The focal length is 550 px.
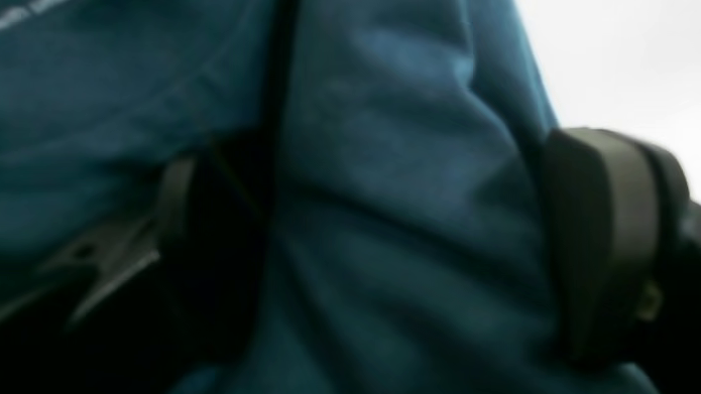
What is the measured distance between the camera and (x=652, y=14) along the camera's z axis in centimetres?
12.2

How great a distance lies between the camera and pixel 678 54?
0.122m

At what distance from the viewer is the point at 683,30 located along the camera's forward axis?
12.2 centimetres

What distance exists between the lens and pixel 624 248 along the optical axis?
0.227 ft

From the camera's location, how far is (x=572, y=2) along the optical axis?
0.406 ft

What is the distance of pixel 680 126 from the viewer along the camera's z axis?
0.121 meters
